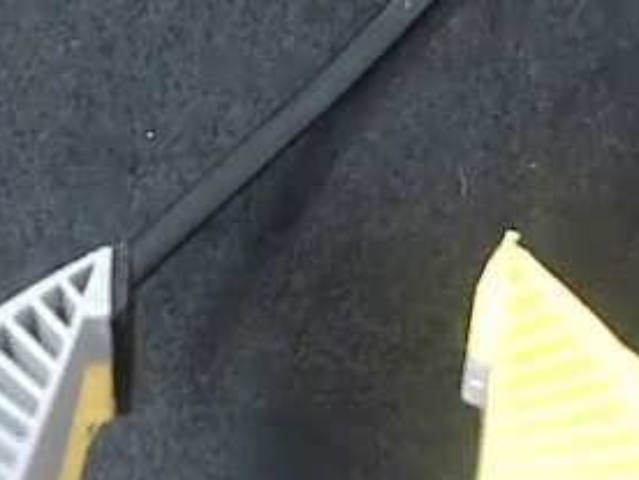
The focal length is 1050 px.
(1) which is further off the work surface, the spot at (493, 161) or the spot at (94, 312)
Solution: the spot at (94, 312)
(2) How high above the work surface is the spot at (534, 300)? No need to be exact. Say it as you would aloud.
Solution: three centimetres
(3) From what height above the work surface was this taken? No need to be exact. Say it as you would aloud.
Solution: fifteen centimetres
